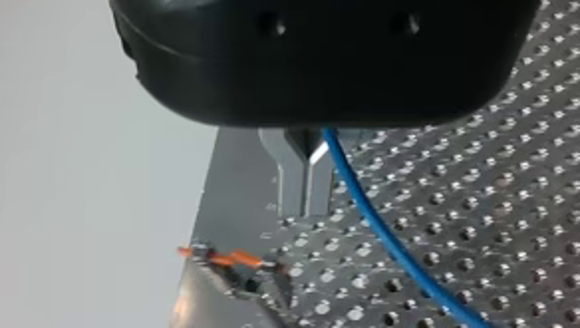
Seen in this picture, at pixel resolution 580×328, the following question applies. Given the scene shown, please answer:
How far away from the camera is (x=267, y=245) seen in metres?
0.39

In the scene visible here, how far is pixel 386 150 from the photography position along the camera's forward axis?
40.7 cm

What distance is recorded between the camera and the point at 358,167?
0.40m

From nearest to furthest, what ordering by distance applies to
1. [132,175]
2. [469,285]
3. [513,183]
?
[469,285]
[513,183]
[132,175]

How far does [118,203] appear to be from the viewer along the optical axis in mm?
418

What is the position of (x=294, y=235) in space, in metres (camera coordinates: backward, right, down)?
(-0.388, 0.003, 0.046)

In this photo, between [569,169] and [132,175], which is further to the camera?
[132,175]

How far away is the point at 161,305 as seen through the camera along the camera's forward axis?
1.252 feet

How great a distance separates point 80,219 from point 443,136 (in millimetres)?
255

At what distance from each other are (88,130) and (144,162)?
55 mm

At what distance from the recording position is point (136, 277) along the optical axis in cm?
39.2

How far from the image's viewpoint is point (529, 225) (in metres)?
0.38

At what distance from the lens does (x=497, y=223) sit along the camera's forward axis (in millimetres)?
378

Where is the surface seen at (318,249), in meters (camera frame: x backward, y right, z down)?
(-0.382, 0.018, 0.054)

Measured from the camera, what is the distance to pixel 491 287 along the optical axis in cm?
36.2

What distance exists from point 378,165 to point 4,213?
0.27 m

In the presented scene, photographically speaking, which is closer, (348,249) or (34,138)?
(348,249)

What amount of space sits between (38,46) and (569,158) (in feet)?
1.33

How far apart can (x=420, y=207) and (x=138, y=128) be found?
0.21m

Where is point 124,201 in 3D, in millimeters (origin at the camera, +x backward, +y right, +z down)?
(-417, -116, 26)

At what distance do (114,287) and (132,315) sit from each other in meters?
0.02

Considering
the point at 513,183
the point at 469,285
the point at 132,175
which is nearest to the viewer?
the point at 469,285

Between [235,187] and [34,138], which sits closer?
[235,187]
